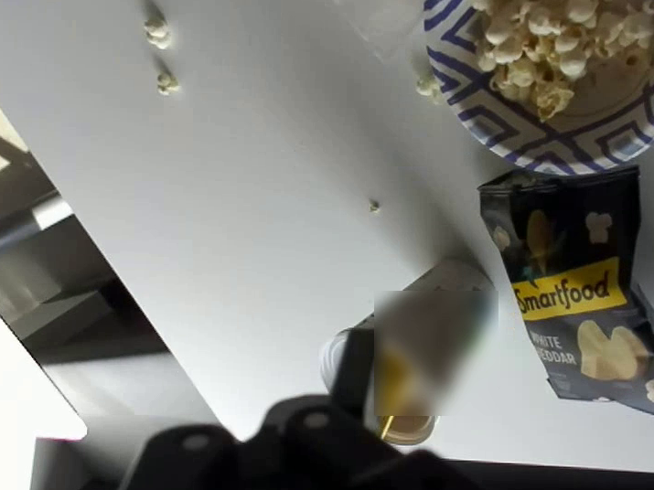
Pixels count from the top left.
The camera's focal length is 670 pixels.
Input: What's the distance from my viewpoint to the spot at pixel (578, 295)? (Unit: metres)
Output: about 0.375 metres
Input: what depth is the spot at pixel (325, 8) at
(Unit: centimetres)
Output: about 46.2 centimetres
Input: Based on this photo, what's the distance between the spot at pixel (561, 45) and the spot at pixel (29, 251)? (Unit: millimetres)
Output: about 2783 millimetres
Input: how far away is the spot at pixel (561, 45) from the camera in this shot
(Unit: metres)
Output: about 0.343 metres
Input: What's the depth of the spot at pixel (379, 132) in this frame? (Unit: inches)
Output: about 19.1 inches
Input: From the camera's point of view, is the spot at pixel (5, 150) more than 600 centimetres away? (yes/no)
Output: no
